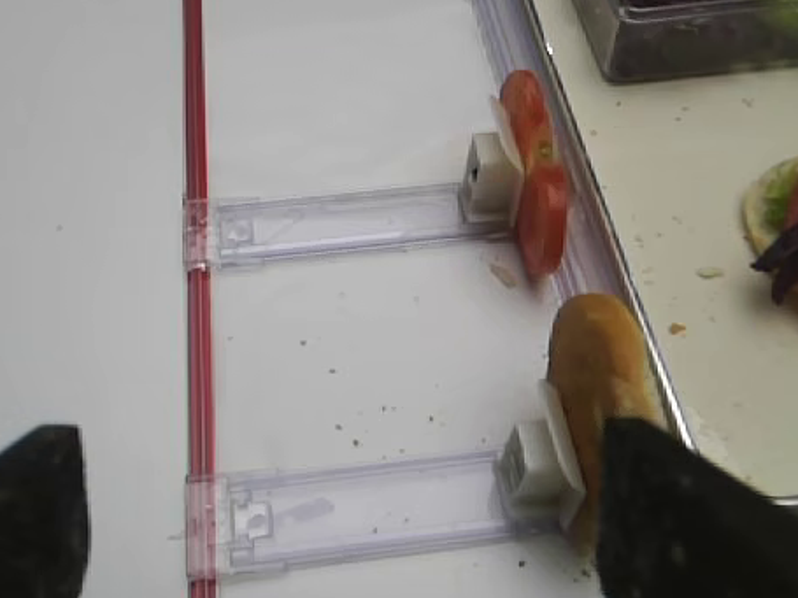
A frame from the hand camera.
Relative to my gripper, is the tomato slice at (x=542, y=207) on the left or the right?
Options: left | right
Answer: right
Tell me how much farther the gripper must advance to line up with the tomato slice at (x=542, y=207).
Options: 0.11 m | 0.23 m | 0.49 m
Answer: 0.23 m
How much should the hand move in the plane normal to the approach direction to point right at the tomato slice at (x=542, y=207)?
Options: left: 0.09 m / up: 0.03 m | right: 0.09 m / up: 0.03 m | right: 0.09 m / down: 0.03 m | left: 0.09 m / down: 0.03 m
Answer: right: 0.09 m / down: 0.03 m
